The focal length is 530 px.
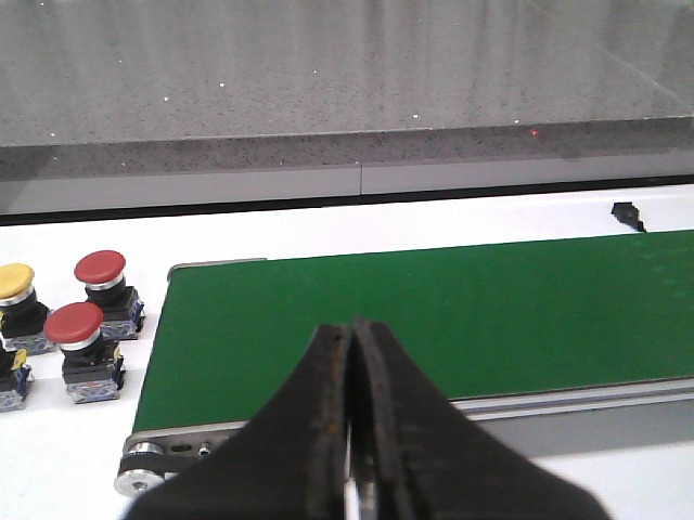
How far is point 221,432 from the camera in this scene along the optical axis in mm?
313

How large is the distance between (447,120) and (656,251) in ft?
0.826

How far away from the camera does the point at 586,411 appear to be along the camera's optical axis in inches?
13.63

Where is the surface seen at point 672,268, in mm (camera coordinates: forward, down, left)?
(423, 25, -256)

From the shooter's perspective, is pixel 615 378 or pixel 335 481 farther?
pixel 615 378

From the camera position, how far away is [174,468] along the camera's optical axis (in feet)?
0.978

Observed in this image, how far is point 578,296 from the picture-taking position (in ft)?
1.312

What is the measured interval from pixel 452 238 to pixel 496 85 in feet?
0.761

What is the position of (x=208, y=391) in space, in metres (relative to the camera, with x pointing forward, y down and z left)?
(0.335, 0.098, 0.087)

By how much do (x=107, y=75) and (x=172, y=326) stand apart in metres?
0.477

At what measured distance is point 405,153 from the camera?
0.597 meters

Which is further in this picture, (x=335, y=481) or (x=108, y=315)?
(x=108, y=315)

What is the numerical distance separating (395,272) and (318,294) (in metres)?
0.065

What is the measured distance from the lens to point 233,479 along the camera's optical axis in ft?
0.198

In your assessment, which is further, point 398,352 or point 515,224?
point 515,224

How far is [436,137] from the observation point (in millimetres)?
586

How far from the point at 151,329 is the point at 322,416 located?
435mm

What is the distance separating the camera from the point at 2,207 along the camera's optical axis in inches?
23.72

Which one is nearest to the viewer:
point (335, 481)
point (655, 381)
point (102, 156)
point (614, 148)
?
point (335, 481)

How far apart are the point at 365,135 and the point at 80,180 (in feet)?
1.038

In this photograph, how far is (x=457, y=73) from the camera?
712mm

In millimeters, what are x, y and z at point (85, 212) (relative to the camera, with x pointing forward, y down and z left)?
(616, -27, 302)

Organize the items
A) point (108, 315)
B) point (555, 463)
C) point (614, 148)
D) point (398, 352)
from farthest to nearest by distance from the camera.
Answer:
point (614, 148) → point (108, 315) → point (555, 463) → point (398, 352)
